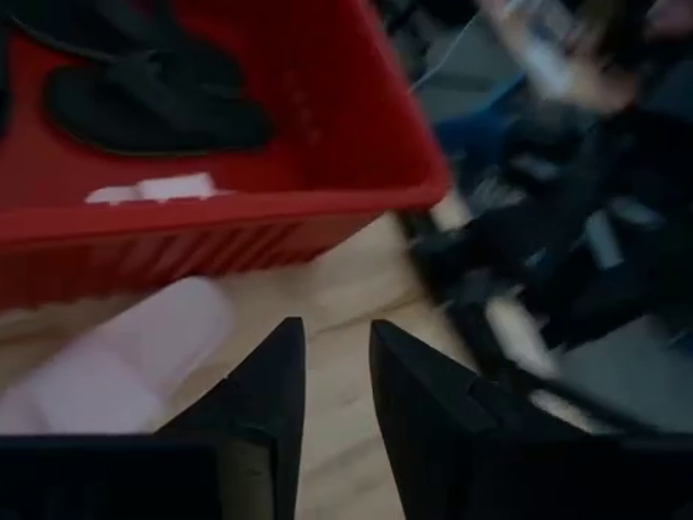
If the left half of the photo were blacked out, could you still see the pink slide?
no
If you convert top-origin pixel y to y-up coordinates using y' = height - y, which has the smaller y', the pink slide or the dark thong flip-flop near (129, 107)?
the pink slide
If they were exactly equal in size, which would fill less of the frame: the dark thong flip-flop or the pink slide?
the dark thong flip-flop
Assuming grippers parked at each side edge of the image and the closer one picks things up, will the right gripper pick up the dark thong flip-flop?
no
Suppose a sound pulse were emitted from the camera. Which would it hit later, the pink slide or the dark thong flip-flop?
the dark thong flip-flop
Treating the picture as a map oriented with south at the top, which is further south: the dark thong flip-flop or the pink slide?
the dark thong flip-flop
